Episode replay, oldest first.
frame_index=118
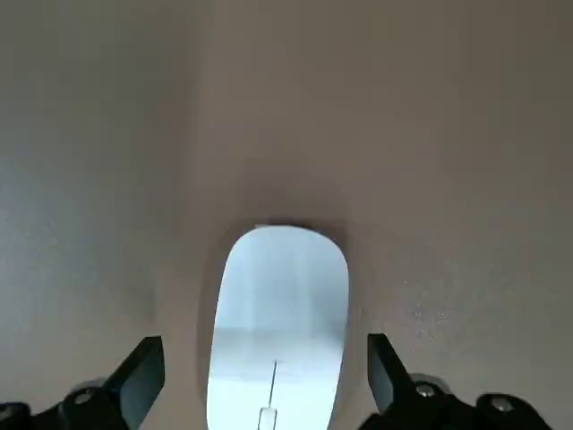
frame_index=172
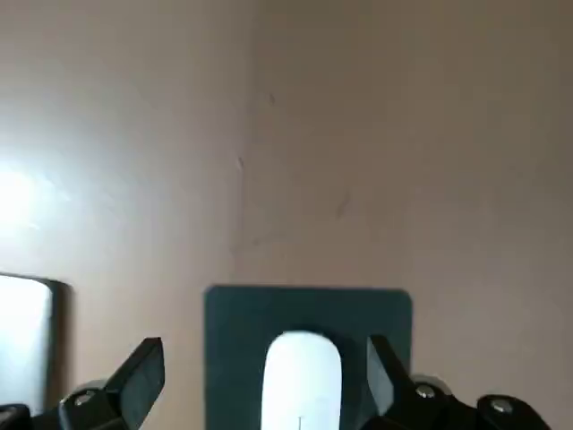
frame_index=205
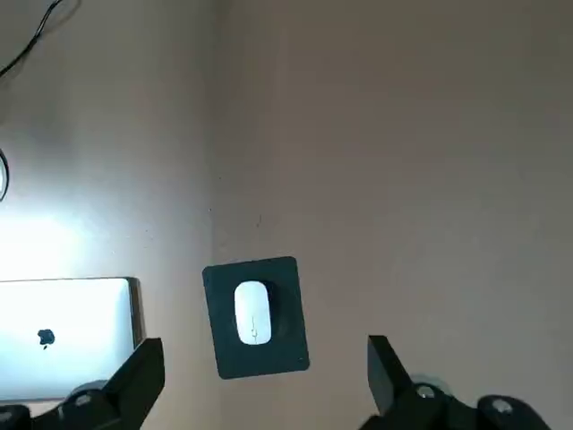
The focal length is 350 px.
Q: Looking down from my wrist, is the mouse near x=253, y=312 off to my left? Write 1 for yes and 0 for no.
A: 1
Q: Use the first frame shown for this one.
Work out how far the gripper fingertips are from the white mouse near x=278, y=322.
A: 0.9 centimeters.
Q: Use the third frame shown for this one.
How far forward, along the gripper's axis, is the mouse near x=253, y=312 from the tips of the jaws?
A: 41.7 centimeters.
